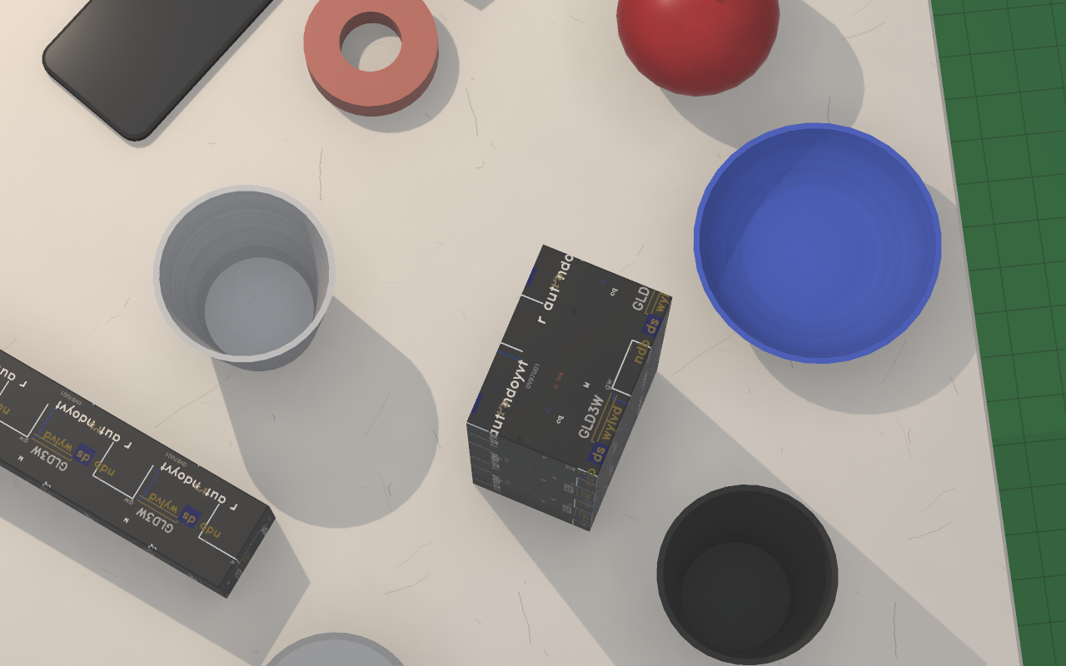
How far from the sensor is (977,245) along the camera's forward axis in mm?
2394

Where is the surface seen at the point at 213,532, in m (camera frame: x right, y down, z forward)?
(-0.155, 0.097, 1.456)

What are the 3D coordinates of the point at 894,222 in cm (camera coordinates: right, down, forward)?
(18.3, -5.6, 152.1)

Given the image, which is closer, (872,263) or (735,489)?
(735,489)

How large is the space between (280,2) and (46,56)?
12.3 cm

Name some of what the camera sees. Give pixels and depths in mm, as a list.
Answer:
- bowl [817,243]: 1524 mm
- cup [747,574]: 1489 mm

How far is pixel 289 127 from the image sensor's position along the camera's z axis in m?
1.54

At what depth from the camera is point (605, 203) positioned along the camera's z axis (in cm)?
153.2

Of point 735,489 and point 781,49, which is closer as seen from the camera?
point 735,489

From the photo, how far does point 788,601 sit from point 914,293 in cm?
16.6

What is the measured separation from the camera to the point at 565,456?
1334 millimetres

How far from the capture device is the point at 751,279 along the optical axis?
4.986 feet

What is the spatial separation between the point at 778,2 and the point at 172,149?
317mm

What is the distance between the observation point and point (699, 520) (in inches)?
56.60

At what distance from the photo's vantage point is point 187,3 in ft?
5.07

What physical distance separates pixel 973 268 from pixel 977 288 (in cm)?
1.7

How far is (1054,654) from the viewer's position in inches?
91.57
